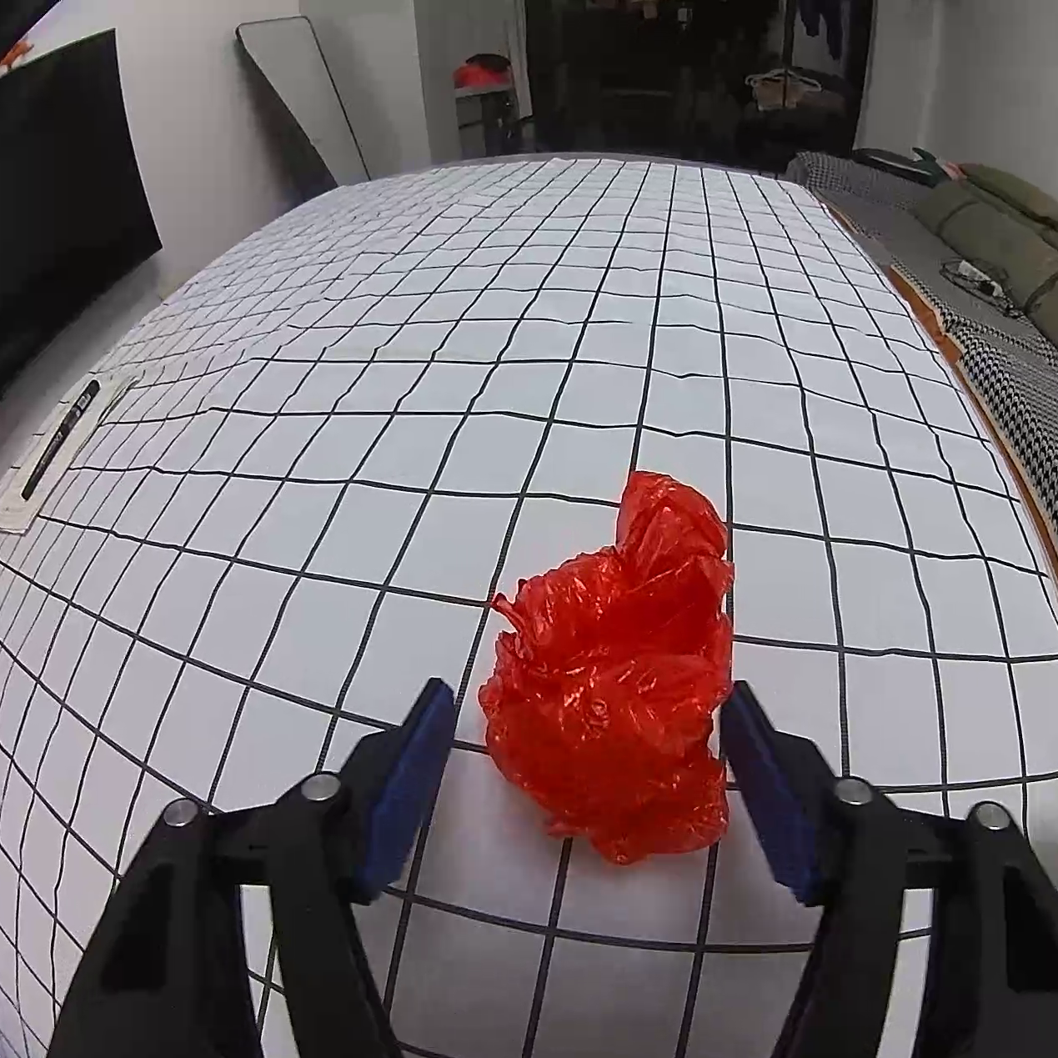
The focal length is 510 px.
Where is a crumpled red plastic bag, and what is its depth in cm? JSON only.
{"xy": [618, 667], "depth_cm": 8.5}
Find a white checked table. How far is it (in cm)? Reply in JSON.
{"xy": [505, 350], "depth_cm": 25.7}
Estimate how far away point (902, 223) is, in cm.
162.1
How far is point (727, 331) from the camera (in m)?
0.270
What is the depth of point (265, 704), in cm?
14.2
